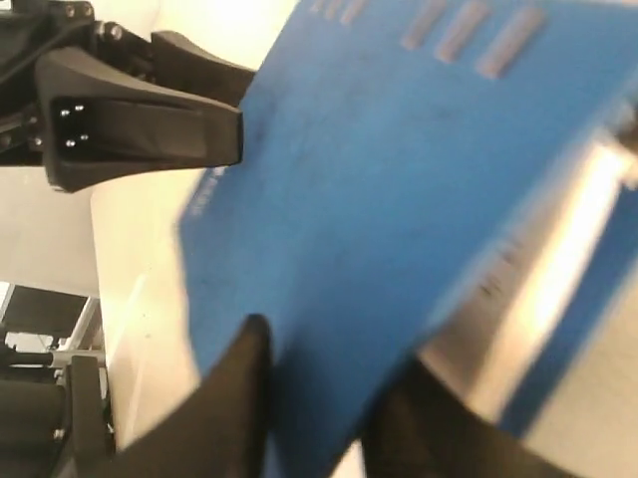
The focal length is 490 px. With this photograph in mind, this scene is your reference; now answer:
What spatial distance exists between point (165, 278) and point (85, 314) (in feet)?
5.45

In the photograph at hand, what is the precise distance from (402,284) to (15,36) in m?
0.18

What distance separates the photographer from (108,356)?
0.47 metres

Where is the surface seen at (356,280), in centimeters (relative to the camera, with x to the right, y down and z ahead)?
(0.7, 1.2, 9.4)

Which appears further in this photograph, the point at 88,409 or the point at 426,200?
the point at 88,409

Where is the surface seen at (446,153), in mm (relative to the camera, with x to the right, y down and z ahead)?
(23, -12, 87)

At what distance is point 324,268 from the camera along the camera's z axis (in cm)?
10.6

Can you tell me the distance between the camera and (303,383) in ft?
0.31

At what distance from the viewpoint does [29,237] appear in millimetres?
800

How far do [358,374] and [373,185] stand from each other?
0.04 m

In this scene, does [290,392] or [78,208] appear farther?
[78,208]

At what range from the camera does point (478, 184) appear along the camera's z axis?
7.8 cm

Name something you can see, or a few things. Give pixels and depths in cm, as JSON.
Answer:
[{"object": "blue cover", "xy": [400, 189], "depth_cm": 9.4}]

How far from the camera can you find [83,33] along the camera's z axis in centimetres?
20.2

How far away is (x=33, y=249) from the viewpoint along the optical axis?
81.3cm

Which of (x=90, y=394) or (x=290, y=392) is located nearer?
(x=290, y=392)

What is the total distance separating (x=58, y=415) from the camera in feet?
1.33
